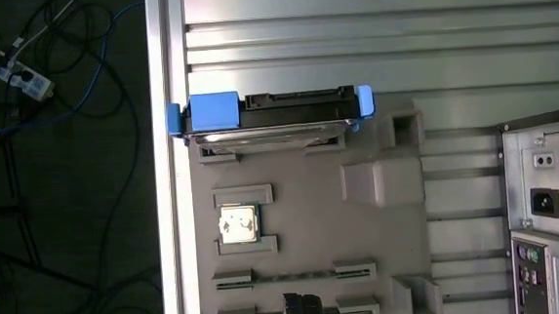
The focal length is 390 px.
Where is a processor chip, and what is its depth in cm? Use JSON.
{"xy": [239, 224], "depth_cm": 34.9}
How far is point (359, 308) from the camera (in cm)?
33.9
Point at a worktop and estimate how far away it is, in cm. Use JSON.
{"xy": [348, 13], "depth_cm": 37.4}
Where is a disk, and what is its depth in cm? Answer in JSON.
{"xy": [270, 123], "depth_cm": 21.7}
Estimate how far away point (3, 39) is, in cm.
116.9
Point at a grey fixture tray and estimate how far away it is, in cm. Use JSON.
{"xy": [387, 248], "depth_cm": 36.1}
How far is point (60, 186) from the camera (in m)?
1.165
